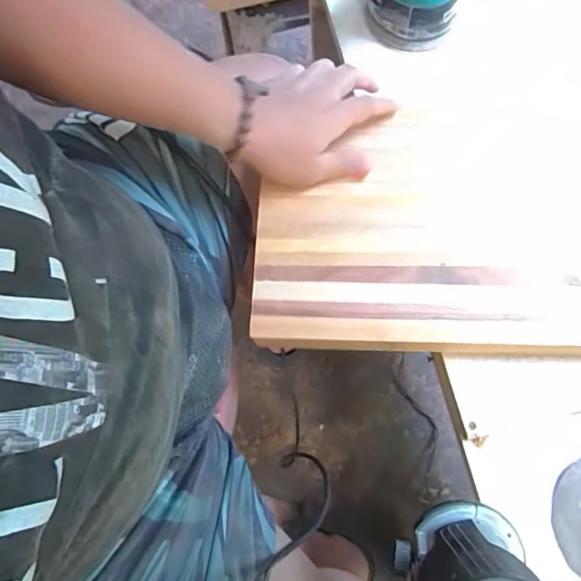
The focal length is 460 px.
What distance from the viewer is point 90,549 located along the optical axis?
0.282 metres

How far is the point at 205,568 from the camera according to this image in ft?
1.131

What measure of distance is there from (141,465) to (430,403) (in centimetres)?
75.0

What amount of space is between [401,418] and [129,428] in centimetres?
74.7

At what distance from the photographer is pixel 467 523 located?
295mm

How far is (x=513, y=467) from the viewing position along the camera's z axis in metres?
0.400

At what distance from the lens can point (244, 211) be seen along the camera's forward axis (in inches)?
21.81

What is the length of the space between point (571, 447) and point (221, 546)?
326 millimetres

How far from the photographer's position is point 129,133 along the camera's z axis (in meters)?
0.490

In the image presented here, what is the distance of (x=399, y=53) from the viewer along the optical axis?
591 mm

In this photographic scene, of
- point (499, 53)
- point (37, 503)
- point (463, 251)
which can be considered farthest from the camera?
point (499, 53)

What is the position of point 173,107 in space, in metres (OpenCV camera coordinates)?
(-0.093, -0.148, 0.410)

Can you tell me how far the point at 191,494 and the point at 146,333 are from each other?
0.546 ft

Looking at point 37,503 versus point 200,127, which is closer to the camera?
point 37,503

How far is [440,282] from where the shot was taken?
0.420 m

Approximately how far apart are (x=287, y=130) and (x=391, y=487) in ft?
2.339

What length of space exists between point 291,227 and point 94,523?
29.3 centimetres

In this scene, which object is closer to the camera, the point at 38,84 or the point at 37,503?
the point at 37,503

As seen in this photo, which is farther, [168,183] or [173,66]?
[168,183]

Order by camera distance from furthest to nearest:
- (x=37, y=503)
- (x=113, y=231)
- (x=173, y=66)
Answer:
(x=173, y=66), (x=113, y=231), (x=37, y=503)

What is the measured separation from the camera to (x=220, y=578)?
1.129ft

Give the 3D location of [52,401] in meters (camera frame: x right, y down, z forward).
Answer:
(-0.111, 0.054, 0.228)

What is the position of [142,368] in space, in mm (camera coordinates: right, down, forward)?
(-87, 48, 285)
